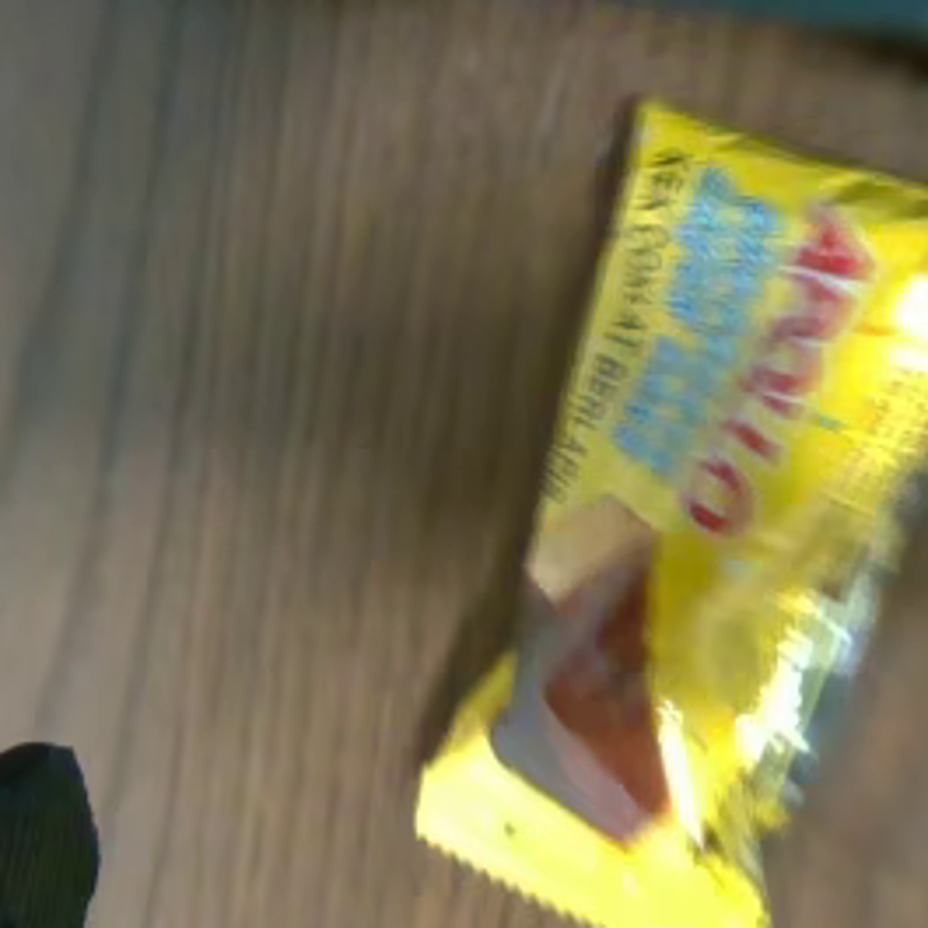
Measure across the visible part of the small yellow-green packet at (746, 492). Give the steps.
Actual span ≈ 10.8 cm
Edge pixels: (603, 925), (854, 171)
Span in pixels = √((854 - 603)² + (925 - 171)²) = 795 px
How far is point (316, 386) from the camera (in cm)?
18.1
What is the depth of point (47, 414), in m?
0.200
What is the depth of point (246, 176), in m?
0.177
